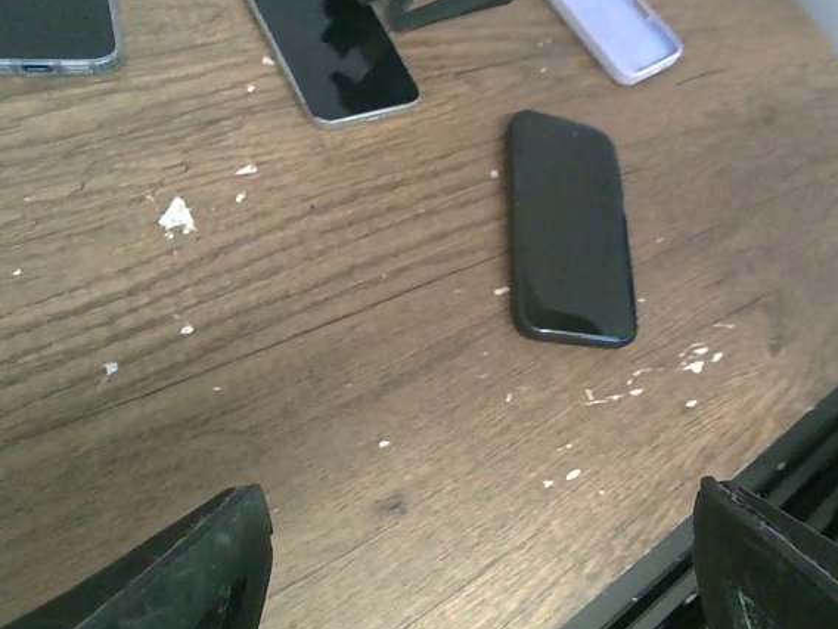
**Question:** left or right to line up w/ the black aluminium rail @ (654, 597)?
**Answer:** right

**Question:** In this wrist-cam shot, should you move up or down to point straight at the black aluminium rail @ (654, 597)?
**Answer:** down

**Question:** Left or right: which way must the jaws travel to line up with the phone @ (571, 269)?
**Answer:** right

**Question:** what is distance of the black aluminium rail @ (654, 597) to the camera
I need it in cm. A rough figure will do. Leave out the unit.
**Answer:** 29

**Question:** Along the approach direction, how far is the phone @ (571, 269) past the fingertips? I need it in cm. A rough figure will do. Leave out the unit.
**Answer:** 24

